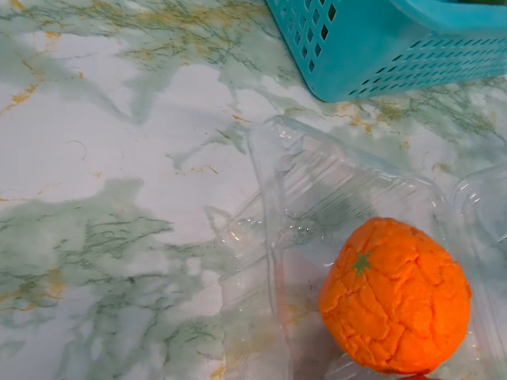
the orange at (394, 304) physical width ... 6.2 cm
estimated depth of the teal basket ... 19.2 cm
